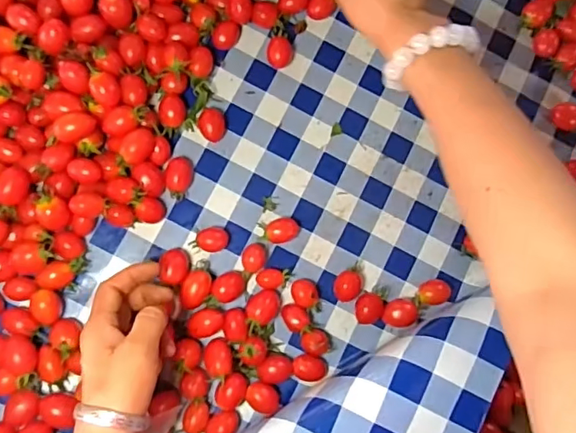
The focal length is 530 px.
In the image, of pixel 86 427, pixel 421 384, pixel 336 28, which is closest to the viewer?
pixel 86 427

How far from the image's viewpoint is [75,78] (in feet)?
1.461

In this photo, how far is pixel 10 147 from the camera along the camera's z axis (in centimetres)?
45.6

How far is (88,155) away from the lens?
0.460 metres

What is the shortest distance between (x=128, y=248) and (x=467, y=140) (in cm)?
29.5

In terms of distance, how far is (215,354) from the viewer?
45.2 centimetres

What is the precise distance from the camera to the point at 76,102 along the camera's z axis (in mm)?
456

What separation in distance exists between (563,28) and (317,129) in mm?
278

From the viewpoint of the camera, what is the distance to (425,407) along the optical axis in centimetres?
38.0

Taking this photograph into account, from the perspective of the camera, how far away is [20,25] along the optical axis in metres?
0.451

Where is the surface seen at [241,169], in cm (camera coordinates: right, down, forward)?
(-4.3, -4.3, 49.2)

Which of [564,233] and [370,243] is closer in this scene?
[564,233]

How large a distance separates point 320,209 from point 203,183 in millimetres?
110

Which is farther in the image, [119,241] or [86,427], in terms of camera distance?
[119,241]

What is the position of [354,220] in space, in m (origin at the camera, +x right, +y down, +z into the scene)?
(0.062, 0.004, 0.499)

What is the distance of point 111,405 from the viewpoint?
1.122 feet

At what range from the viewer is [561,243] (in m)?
0.305

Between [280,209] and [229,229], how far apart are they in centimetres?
5.0

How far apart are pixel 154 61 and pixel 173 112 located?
4.9 centimetres

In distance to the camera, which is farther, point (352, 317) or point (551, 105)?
point (551, 105)

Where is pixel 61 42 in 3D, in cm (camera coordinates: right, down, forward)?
(-19.0, -14.5, 44.8)

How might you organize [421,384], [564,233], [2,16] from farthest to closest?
[2,16]
[421,384]
[564,233]

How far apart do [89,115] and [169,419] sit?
258 mm
